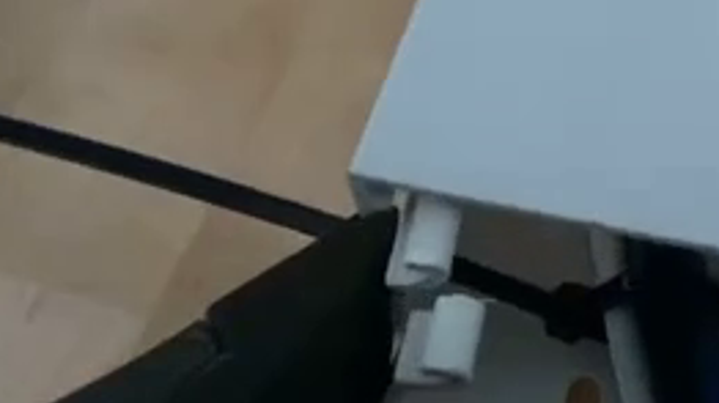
**Question:** What depth does the camera see the spot at (286, 12) at, in cm? Tell me briefly.
**Answer:** From the lens, the spot at (286, 12) is about 16.9cm away.

**Question:** 30cm: is the spot at (34, 319) farther than that from the camera?
**Answer:** no

**Question:** Guess how far the spot at (297, 322) is from the lens. (in cm) Tell me briefly.
**Answer:** The z-distance from the camera to the spot at (297, 322) is 7.7cm.

**Question:** Guess how far the spot at (48, 127) is from the lens. (in cm) Tell me briefly.
**Answer:** The camera is separated from the spot at (48, 127) by 16.6cm.

**Question:** camera to the spot at (23, 226) distance pls
(in cm) Tell me briefly.
**Answer:** The spot at (23, 226) is at a depth of 15.7cm.

**Question:** Depth to the spot at (264, 157), please. (in cm) Tell me briefly.
**Answer:** In this image, the depth of the spot at (264, 157) is roughly 15.4cm.

